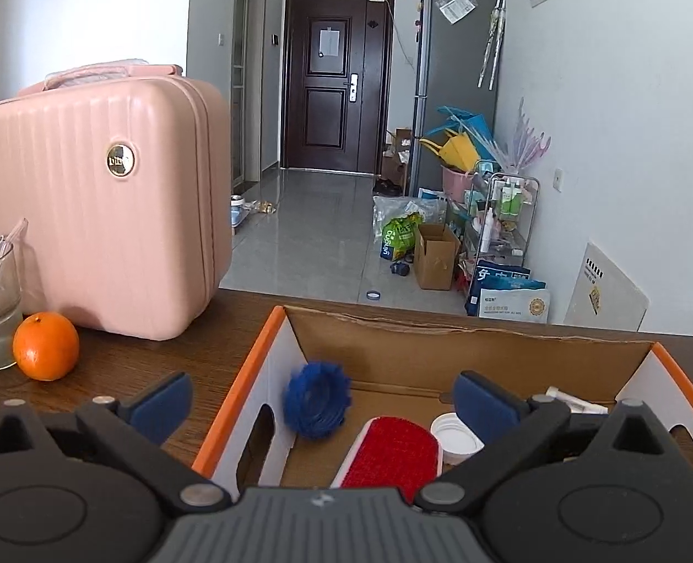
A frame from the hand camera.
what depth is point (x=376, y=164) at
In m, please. 4.43 m
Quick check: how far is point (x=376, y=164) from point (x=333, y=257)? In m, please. 2.29 m
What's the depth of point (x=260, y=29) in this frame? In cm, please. 324 cm
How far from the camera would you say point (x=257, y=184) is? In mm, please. 3834 mm
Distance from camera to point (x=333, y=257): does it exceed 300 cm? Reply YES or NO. NO
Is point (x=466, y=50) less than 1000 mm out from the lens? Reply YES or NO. NO
